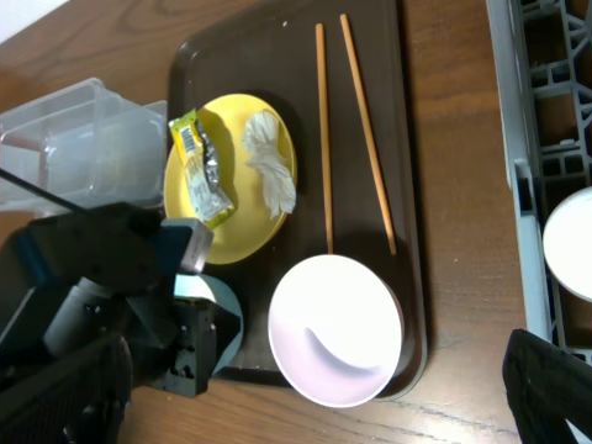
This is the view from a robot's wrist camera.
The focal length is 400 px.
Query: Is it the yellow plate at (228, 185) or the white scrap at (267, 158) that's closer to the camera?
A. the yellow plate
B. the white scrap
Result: B
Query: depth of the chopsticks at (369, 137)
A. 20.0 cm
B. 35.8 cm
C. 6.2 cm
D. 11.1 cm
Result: B
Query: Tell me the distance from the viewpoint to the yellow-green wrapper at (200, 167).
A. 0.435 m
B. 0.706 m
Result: A
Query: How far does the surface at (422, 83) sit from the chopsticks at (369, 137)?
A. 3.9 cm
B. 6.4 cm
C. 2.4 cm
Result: B
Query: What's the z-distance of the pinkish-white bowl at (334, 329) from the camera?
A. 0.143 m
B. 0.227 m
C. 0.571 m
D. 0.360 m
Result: D
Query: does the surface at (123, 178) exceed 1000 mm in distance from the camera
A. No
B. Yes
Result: A
